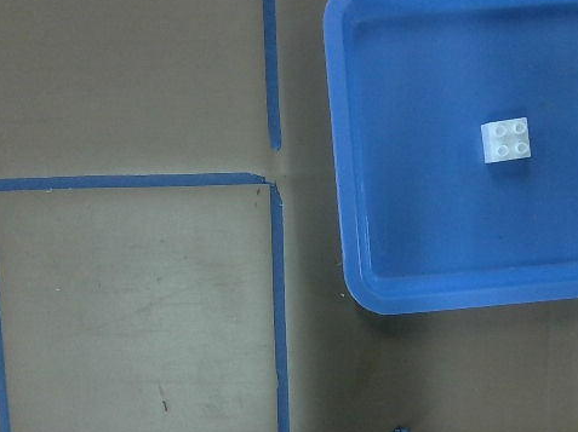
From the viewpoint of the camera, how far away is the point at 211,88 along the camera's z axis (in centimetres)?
47.4

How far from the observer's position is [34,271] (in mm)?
488

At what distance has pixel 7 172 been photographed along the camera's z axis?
19.04 inches

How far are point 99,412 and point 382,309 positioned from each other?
0.862 feet

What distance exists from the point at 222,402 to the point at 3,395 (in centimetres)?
18.9

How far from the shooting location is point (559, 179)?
467 mm

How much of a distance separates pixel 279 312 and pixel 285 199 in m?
0.099

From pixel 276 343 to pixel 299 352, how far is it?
0.022 metres

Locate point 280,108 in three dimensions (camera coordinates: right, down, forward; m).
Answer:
(-0.007, -0.090, 0.473)

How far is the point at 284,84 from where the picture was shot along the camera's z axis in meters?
0.471

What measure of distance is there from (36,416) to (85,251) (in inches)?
6.04

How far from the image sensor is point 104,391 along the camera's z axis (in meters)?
0.493

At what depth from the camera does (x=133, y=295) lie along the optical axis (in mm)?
487

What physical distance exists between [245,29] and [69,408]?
35.7 centimetres

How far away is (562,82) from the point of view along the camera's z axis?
462 millimetres

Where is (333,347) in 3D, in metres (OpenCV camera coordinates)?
(0.039, 0.116, 0.484)

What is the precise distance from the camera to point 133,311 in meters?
0.488

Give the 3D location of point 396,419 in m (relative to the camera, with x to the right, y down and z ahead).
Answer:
(0.096, 0.181, 0.486)
